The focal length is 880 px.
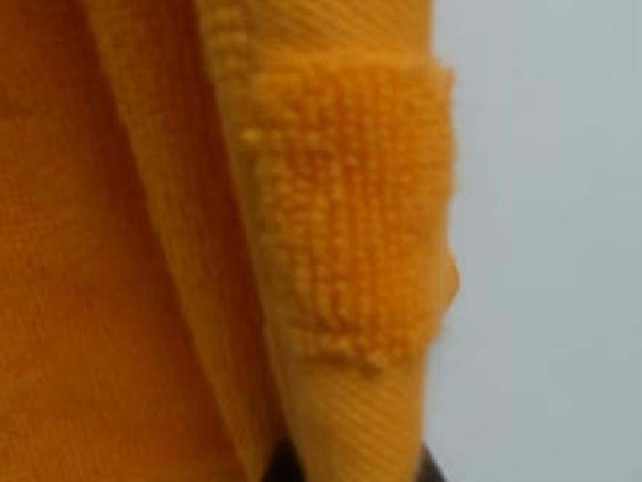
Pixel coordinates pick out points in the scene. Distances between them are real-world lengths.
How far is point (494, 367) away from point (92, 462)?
0.554 feet

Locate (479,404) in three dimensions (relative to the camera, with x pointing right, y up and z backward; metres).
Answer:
(0.052, -0.053, -0.288)

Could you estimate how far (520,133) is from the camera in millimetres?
258

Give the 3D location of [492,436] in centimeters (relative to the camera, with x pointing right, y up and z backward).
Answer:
(5.8, -6.6, -29.8)

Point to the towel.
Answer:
[35, 184]

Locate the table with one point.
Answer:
(545, 257)

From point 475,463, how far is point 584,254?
0.08m

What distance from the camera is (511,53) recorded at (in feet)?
0.81

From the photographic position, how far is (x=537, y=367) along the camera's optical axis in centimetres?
29.8

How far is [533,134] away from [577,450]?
0.421 feet

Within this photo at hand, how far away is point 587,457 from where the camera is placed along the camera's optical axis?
1.076 ft

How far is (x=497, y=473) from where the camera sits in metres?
0.31

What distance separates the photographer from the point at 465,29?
23.5 centimetres

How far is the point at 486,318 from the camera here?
0.28 m

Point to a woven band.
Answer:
[334,2]

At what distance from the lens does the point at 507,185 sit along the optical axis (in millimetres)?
262
